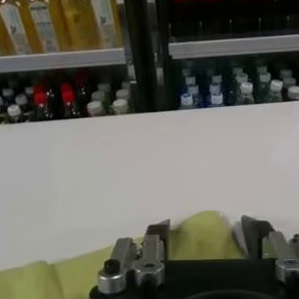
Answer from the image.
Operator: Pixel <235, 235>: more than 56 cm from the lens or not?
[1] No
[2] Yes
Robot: 1
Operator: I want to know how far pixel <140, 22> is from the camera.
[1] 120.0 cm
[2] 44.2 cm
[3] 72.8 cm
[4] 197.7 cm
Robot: 3
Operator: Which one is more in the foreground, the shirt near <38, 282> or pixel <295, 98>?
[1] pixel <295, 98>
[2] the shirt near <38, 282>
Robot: 2
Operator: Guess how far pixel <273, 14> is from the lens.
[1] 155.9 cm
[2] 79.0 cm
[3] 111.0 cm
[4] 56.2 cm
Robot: 2
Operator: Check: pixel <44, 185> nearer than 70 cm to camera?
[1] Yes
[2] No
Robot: 1
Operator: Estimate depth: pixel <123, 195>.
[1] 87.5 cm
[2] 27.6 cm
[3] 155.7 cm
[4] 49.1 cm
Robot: 2
